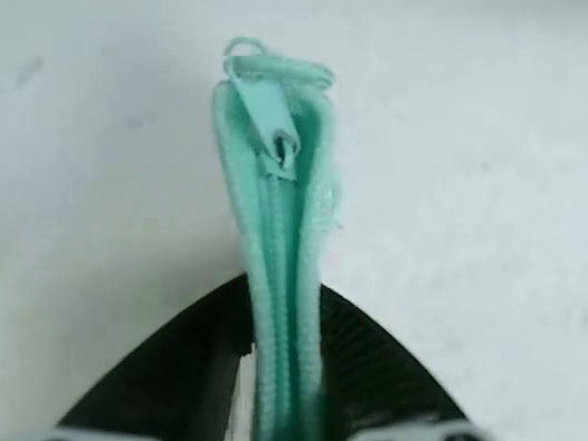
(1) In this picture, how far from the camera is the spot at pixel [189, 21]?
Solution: Roughly 34.2 centimetres from the viewpoint.
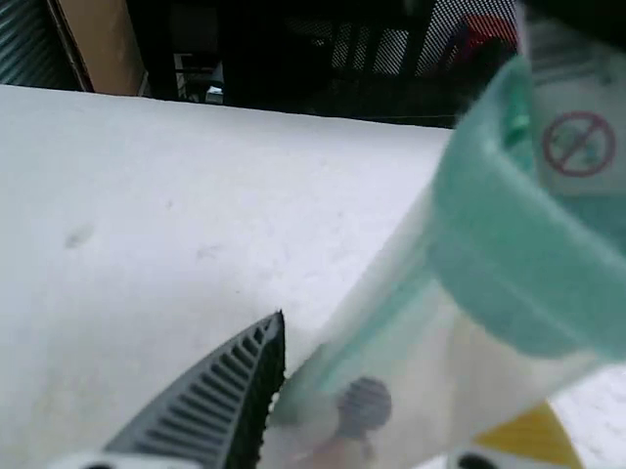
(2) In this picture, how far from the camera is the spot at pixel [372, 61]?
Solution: Roughly 58.7 centimetres from the viewpoint.
